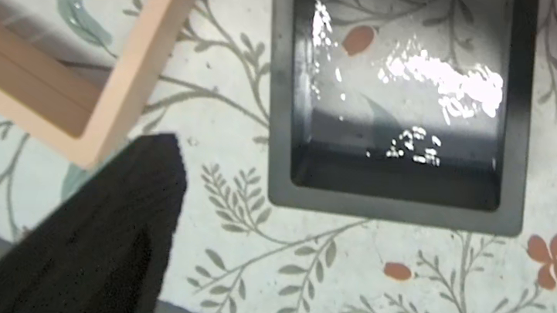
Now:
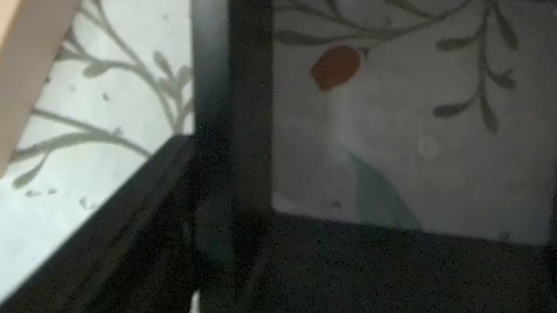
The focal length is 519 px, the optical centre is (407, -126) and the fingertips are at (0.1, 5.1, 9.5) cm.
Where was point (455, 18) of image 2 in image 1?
[433, 4]
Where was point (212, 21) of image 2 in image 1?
[283, 2]
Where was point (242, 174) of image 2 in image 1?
[300, 108]
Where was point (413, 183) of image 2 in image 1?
[409, 117]
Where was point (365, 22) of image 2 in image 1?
[377, 9]
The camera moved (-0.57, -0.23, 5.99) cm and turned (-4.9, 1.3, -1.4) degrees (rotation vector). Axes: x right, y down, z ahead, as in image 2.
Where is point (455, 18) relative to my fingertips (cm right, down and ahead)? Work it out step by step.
In image 1: (433, 4)
Lens distortion: small
Corrected for the turn = (433, 4) rotated by (4.9, -1.3, 1.4) degrees = (418, -42)
Parallax in y = -42 - 18 = -60 px
Pixels from centre = -42 - (-126) = 84 px
Depth = (focal length * move down - pixels from centre * move ahead) / parallax = (519 * (-0.23) - 84 * 5.99) / (-60) = (-119.37 - 503.16) / (-60) = -622.53 / (-60) = 10.4 cm
Right of the camera: about 1.0 cm
Down from the camera: about 2.7 cm
Offset = (right, down, depth) - fingertips = (1.0, 2.7, 10.4) - (0.1, 5.1, 9.5) = (0.9, -2.4, 0.9) cm
Between the fingers? no
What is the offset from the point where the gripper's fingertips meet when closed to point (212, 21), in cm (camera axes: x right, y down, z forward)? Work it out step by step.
In image 1: (283, 2)
Lens distortion: small
Corrected for the turn = (283, 2) rotated by (4.9, -1.3, 1.4) degrees = (270, -47)
Parallax in y = -47 - 21 = -68 px
Pixels from centre = -47 - (-126) = 79 px
Depth = (focal length * move down - pixels from centre * move ahead) / parallax = (519 * (-0.23) - 79 * 5.99) / (-68) = (-119.37 - 473.21) / (-68) = -592.58 / (-68) = 8.7 cm
Right of the camera: about -3.3 cm
Down from the camera: about 2.3 cm
Offset = (right, down, depth) - fingertips = (-3.3, 2.3, 8.7) - (0.1, 5.1, 9.5) = (-3.4, -2.8, -0.8) cm
Between the fingers? no
